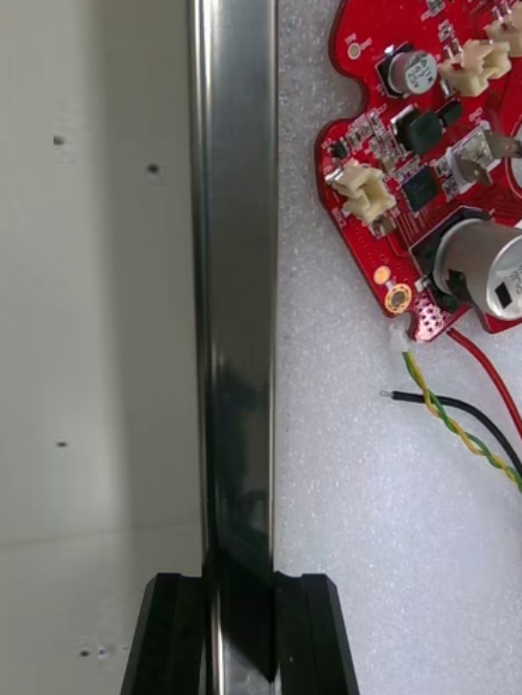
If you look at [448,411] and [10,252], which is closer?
[10,252]

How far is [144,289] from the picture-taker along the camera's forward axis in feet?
0.385

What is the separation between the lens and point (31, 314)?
0.369 ft

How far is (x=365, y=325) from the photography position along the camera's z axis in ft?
0.443

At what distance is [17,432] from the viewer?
0.393 feet

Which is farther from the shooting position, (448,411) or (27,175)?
(448,411)

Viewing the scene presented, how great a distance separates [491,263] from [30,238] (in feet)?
0.326

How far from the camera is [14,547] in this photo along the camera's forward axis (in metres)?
0.129

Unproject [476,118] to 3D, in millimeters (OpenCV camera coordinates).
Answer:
(49, -52, 125)

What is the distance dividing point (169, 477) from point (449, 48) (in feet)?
0.379

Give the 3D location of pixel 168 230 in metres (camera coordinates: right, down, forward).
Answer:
(-0.019, -0.025, 0.115)

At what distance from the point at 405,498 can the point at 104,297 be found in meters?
0.098

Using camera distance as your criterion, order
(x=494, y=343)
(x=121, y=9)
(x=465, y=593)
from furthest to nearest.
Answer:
(x=465, y=593)
(x=494, y=343)
(x=121, y=9)

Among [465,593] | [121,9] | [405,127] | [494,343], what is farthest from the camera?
[465,593]

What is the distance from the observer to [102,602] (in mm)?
140

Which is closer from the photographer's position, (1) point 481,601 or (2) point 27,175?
(2) point 27,175

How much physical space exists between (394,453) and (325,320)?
0.145 feet

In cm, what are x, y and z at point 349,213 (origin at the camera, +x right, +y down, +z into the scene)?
(2.0, -3.0, 12.4)

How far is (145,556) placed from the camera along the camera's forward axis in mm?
139

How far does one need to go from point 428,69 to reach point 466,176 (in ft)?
0.088

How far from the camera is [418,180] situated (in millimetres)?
126

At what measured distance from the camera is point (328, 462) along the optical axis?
145 mm

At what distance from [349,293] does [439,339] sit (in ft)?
0.095
